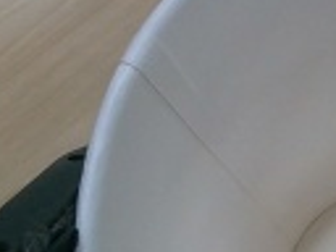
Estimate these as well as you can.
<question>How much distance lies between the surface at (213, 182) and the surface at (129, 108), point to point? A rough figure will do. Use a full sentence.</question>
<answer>Between the surface at (213, 182) and the surface at (129, 108), the distance is 3 centimetres.</answer>
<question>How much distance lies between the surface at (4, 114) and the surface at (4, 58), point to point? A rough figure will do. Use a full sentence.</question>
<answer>Between the surface at (4, 114) and the surface at (4, 58), the distance is 3 centimetres.</answer>
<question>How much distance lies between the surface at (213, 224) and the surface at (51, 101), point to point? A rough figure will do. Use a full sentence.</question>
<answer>Between the surface at (213, 224) and the surface at (51, 101), the distance is 16 centimetres.</answer>
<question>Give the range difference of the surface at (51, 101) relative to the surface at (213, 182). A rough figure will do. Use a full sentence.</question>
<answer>How much farther the surface at (51, 101) is than the surface at (213, 182) from the camera: 15 centimetres.</answer>
